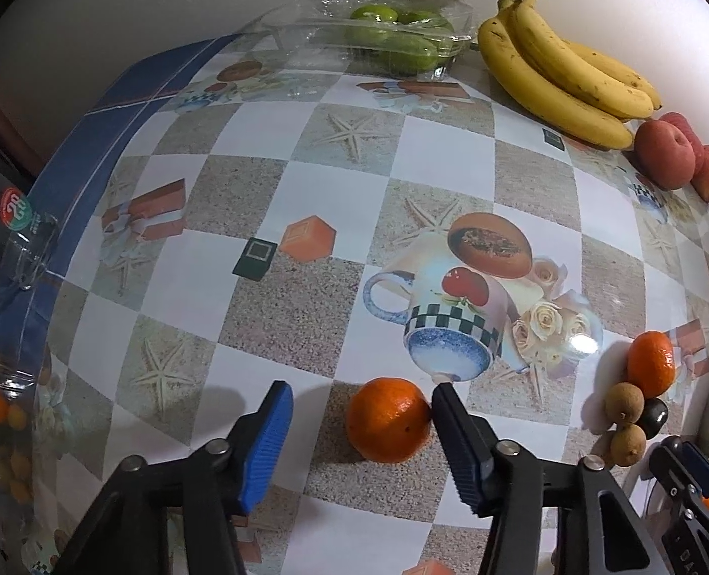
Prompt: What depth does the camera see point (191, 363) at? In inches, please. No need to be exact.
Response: 6

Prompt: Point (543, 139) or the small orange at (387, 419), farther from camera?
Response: point (543, 139)

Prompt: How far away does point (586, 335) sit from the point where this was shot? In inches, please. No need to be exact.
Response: 6

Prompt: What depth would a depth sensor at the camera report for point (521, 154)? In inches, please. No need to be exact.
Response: 7

